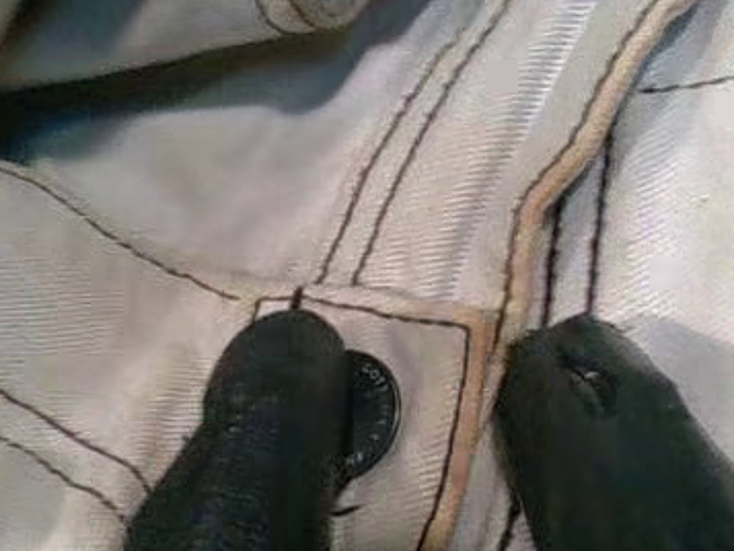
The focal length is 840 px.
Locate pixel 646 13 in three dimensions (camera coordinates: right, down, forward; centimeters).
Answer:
(3.7, -3.5, 11.0)

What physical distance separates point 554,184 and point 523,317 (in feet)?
0.060

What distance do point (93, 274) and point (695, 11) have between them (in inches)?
3.69

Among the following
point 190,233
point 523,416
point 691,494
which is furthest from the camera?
point 190,233

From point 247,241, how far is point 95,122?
0.033 m

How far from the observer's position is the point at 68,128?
13.0 cm

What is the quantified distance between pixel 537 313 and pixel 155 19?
0.223 feet

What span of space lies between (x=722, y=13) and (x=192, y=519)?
0.099 m

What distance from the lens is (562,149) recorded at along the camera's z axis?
11.0 centimetres

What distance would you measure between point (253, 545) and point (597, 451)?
33mm

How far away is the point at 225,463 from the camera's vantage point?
2.80 inches

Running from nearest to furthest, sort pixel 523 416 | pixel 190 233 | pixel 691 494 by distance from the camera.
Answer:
pixel 691 494
pixel 523 416
pixel 190 233

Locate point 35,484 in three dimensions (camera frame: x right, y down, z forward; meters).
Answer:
(-0.039, 0.025, 0.098)

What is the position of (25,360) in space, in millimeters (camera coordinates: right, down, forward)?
(-44, 11, 107)

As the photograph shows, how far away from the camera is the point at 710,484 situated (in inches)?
2.67

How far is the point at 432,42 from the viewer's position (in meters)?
0.129

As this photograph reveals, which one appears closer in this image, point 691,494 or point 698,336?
point 691,494

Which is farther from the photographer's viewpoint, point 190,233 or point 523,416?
point 190,233

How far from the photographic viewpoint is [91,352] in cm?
10.9

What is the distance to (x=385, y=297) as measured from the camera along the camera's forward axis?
11.2 centimetres

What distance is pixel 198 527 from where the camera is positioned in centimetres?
6.5

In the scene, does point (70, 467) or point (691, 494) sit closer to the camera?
point (691, 494)

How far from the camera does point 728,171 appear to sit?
0.353 feet
